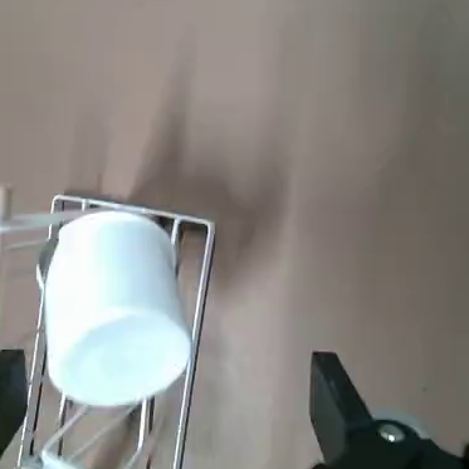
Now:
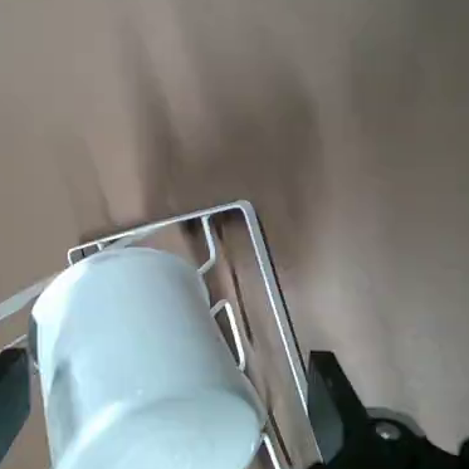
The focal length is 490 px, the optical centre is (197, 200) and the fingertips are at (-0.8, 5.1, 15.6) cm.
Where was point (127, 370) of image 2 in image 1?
[123, 291]
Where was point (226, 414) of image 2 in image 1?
[173, 339]
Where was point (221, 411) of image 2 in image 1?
[171, 336]
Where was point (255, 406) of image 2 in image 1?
[191, 343]
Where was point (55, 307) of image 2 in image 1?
[83, 234]
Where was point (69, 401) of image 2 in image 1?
[80, 298]
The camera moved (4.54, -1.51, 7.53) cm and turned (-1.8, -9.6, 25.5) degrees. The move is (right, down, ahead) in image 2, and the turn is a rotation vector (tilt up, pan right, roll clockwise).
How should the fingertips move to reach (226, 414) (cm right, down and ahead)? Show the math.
In image 1: (173, 339)
Lens distortion: small
Corrected for the turn = (173, 339) rotated by (1.8, 9.6, -25.5) degrees = (312, 304)
Disparity in y = 304 − 414 = -110 px
Pixels from centre = 304 − 200 = 104 px
Depth = (focal length × move down − pixels from centre × move ahead) ÷ disparity = (490 × (-1.51) − 104 × 7.53) ÷ (-110) = (-739.9 − 783.12) ÷ (-110) = -1523.02 ÷ (-110) = 13.8 cm
Right of the camera = (x − centre x) × depth ÷ focal length = (226 − 197) × 13.8 ÷ 490 = 0.8 cm
Down from the camera = (y − centre y) × depth ÷ focal length = (414 − 200) × 13.8 ÷ 490 = 6.0 cm
Offset = (right, down, depth) − fingertips = (0.8, 6.0, 13.8) − (-0.8, 5.1, 15.6) = (1.6, 0.9, -1.8) cm
Would the fingertips close on that exact spot? yes
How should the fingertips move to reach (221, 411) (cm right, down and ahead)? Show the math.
In image 1: (171, 336)
Lens distortion: small
Corrected for the turn = (171, 336) rotated by (1.8, 9.6, -25.5) degrees = (309, 302)
Disparity in y = 302 − 411 = -109 px
Pixels from centre = 302 − 200 = 102 px
Depth = (focal length × move down − pixels from centre × move ahead) ÷ disparity = (490 × (-1.51) − 102 × 7.53) ÷ (-109) = (-739.9 − 768.06) ÷ (-109) = -1507.96 ÷ (-109) = 13.8 cm
Right of the camera = (x − centre x) × depth ÷ focal length = (221 − 197) × 13.8 ÷ 490 = 0.7 cm
Down from the camera = (y − centre y) × depth ÷ focal length = (411 − 200) × 13.8 ÷ 490 = 5.9 cm
Offset = (right, down, depth) − fingertips = (0.7, 5.9, 13.8) − (-0.8, 5.1, 15.6) = (1.5, 0.8, -1.8) cm
Would the fingertips close on that exact spot? yes
